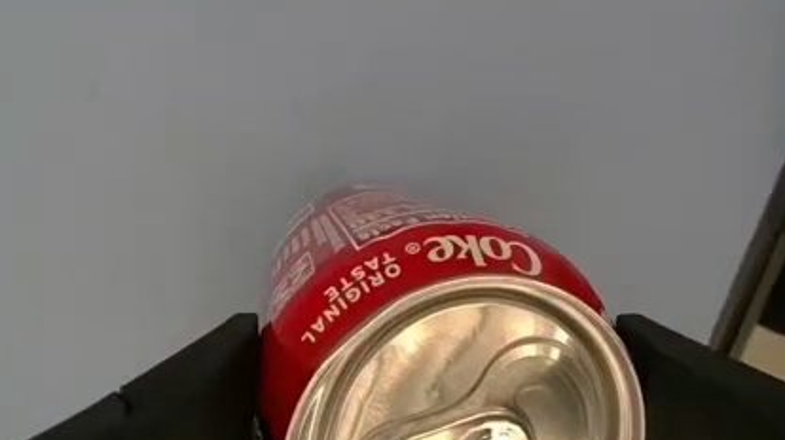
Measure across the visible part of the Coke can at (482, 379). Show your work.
Real size ~ 5.3 cm
Edge pixels: (262, 379), (636, 379)
Apparent size = 636 - 262 = 374 px
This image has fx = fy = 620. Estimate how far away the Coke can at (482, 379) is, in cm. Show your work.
Distance = focal length * real size / apparent size = 620 * 5.3 / 374 = 8.8 cm
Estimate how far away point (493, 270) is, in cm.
8.4
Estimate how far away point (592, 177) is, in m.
0.233
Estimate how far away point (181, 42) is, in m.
0.193
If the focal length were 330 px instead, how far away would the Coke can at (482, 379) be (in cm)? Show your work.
Distance = focal length * real size / apparent size = 330 * 5.3 / 374 = 4.7 cm
